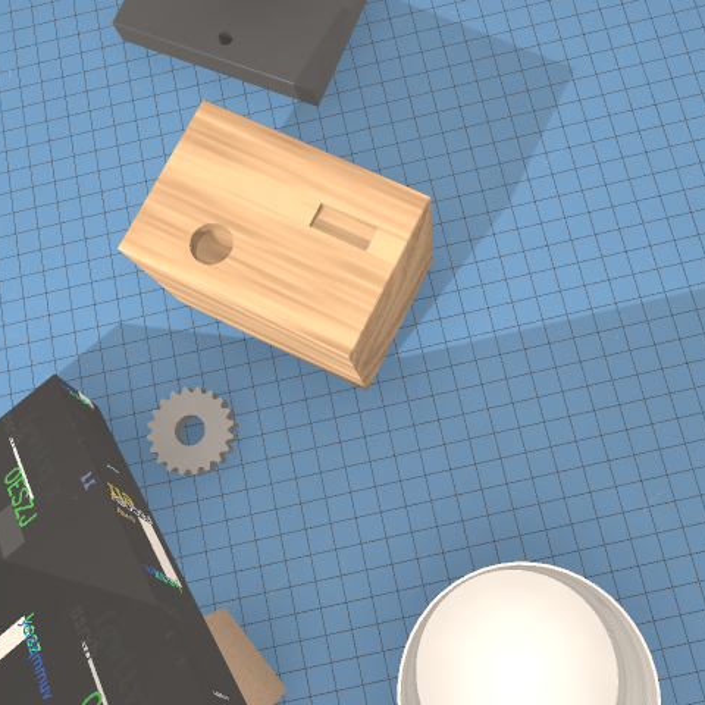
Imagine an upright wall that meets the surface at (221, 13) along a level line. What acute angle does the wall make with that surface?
~90°
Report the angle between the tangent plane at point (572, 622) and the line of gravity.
~90°
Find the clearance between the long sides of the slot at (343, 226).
~1.0 cm
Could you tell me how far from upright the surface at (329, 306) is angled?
~90°
